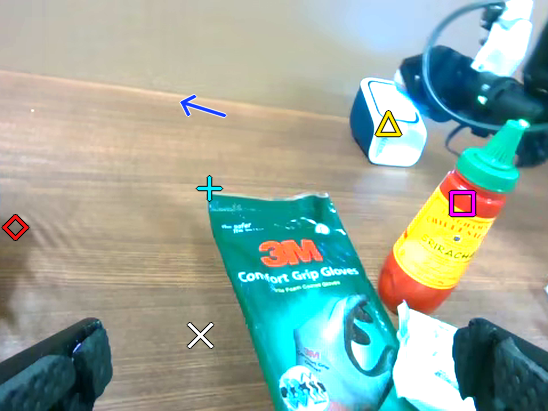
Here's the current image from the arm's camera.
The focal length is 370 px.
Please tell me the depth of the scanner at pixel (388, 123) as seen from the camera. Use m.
approx. 0.518m
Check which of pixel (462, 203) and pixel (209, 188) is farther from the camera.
pixel (209, 188)
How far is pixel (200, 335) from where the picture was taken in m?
approx. 0.280m
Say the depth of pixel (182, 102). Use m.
approx. 0.573m
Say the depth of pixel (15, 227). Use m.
approx. 0.326m
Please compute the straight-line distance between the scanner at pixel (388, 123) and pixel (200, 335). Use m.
approx. 0.386m
